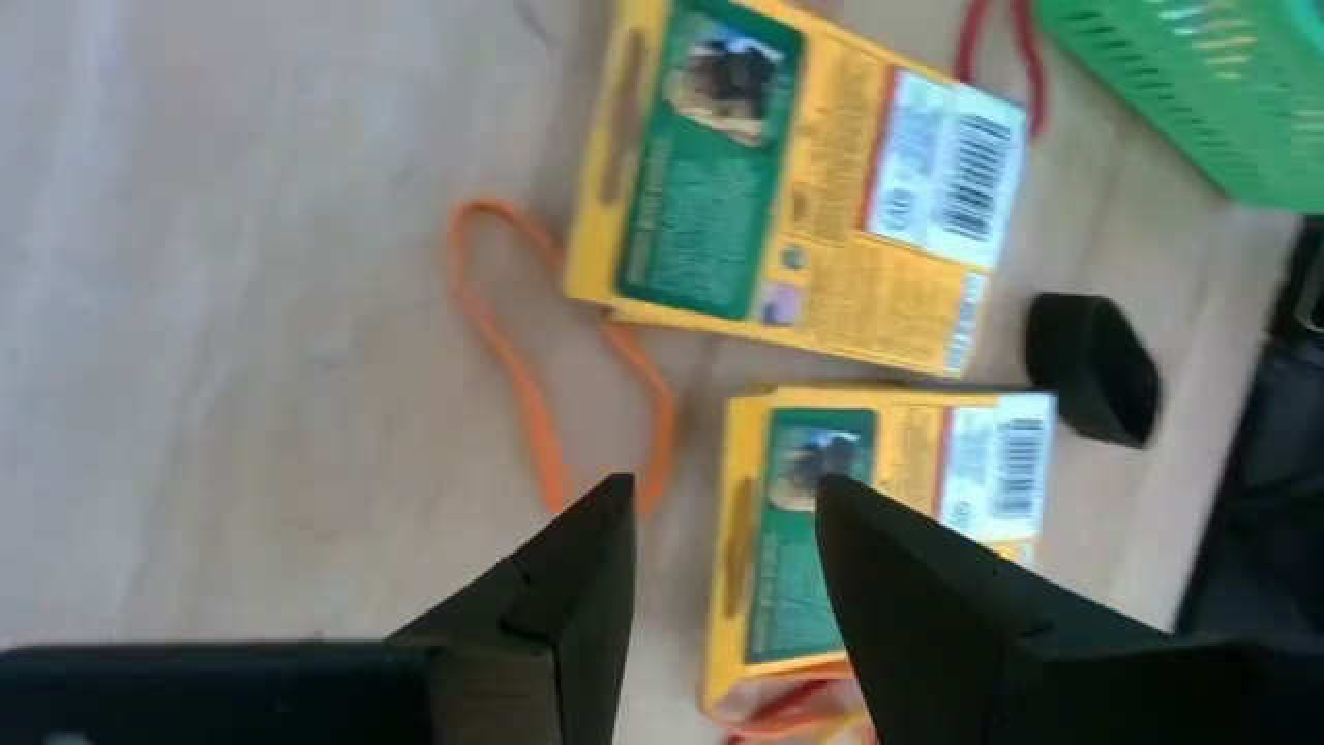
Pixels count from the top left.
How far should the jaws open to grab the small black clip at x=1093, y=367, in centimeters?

Approximately 3.6 cm.

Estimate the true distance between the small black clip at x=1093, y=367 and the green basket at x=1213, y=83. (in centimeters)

About 7.7 cm apart.

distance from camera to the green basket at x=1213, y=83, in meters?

It's roughly 0.167 m from the lens.

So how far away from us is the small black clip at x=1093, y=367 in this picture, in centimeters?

19.1 cm.

